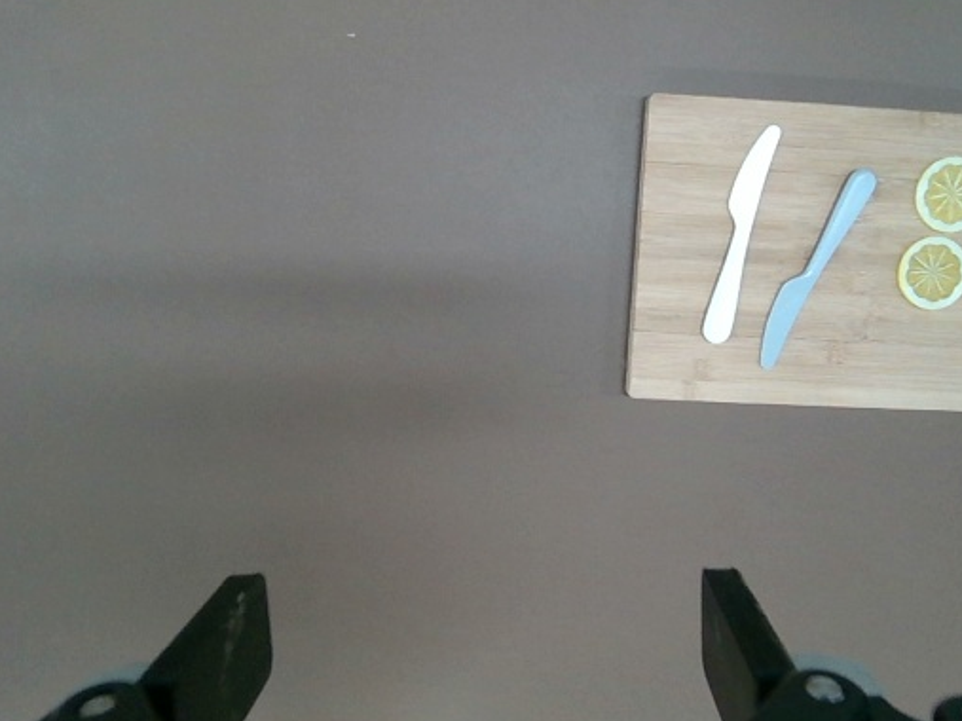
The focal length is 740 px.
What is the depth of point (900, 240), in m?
0.578
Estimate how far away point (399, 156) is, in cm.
56.8
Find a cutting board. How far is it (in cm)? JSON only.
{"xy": [864, 350], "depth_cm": 58.9}
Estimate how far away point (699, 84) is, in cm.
57.1
